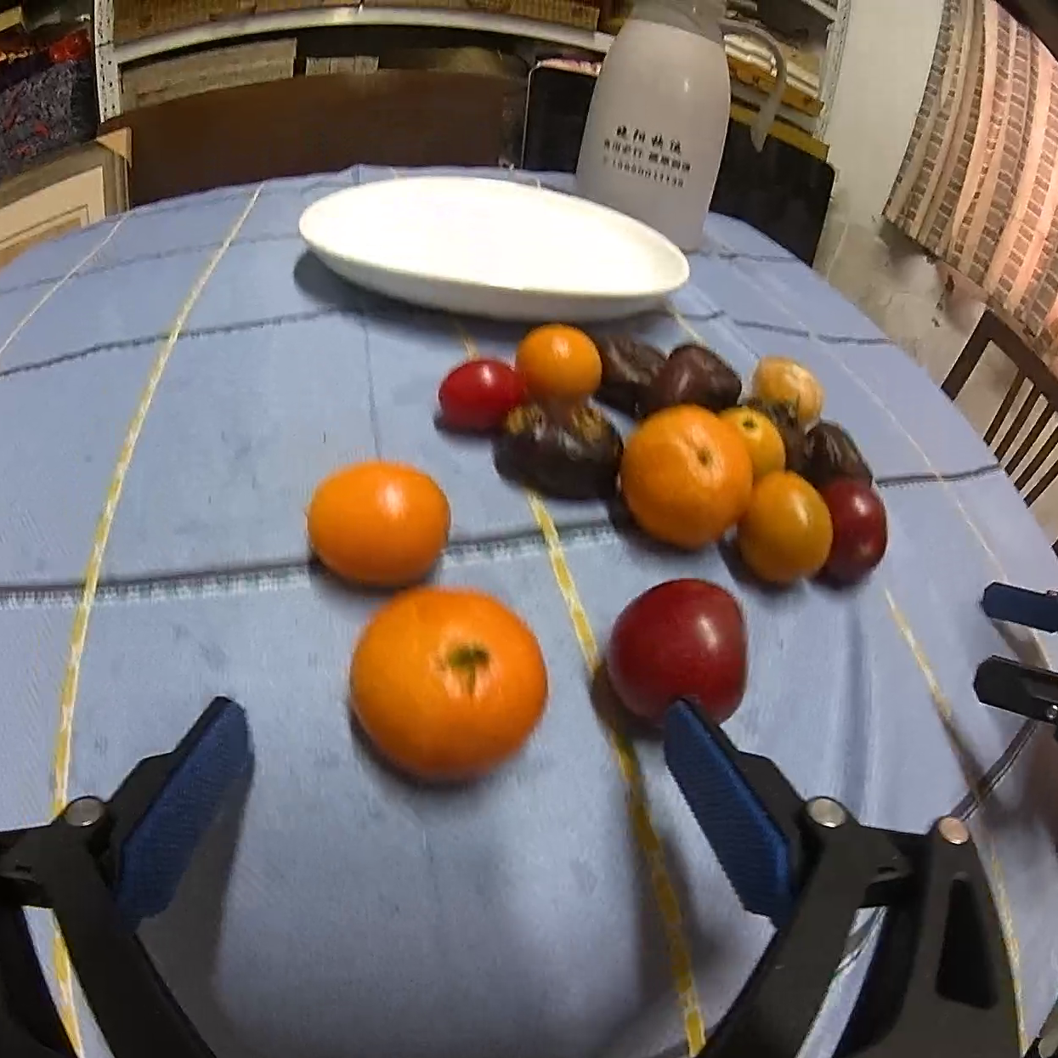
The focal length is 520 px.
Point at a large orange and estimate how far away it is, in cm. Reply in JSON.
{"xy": [449, 682], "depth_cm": 10.2}
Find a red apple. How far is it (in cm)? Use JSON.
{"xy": [679, 648], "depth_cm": 11.4}
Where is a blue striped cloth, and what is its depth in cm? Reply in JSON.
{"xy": [37, 511], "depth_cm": 16.4}
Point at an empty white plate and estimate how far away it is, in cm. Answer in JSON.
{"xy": [492, 247], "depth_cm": 33.0}
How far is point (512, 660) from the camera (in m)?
0.108
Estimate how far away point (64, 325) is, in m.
0.257
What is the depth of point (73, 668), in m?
0.129
